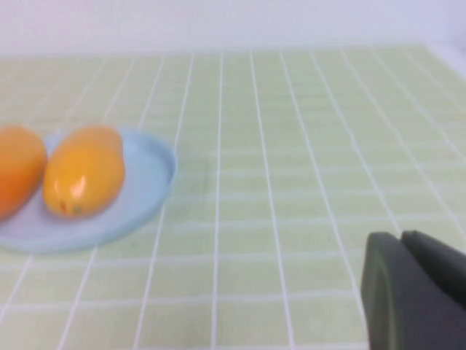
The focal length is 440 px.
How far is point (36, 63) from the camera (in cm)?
80.3
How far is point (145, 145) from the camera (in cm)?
51.1
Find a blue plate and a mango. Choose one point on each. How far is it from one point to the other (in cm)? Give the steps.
Blue plate: pixel (33, 231), depth ≈ 39.5 cm
Mango: pixel (84, 169), depth ≈ 38.7 cm
Difference in the image plane ≈ 7.3 cm
Depth difference = 39.5 - 38.7 = 0.8 cm
Distance = sqrt(difference in the image plane^2 + depth difference^2) = sqrt(7.3^2 + 0.8^2) = 7.3 cm
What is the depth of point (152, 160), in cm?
49.4
